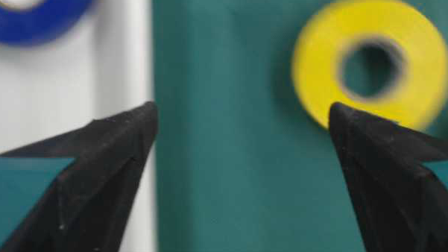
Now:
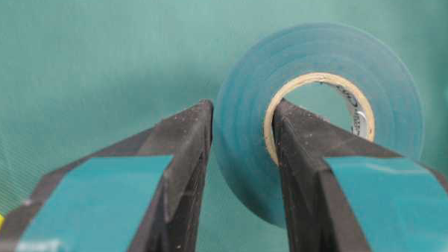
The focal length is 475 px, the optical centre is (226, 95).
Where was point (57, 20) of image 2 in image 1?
out of view
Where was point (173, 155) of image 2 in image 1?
on the gripper
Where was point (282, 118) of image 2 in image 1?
on the gripper
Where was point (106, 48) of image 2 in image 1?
out of view
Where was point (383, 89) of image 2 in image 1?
out of view
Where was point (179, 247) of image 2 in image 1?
on the gripper
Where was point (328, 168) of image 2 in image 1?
on the gripper
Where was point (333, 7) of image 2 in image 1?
out of view
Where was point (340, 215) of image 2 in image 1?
on the gripper
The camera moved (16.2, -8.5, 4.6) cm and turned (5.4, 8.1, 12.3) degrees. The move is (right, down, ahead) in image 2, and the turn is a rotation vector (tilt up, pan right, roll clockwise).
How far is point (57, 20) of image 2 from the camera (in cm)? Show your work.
Same point in image 1: out of view, so can't triangulate
Estimated depth ≈ 23.5 cm
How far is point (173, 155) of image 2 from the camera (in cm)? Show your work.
Same point in image 1: it moves with the camera, so can't triangulate
Estimated depth ≈ 10.6 cm
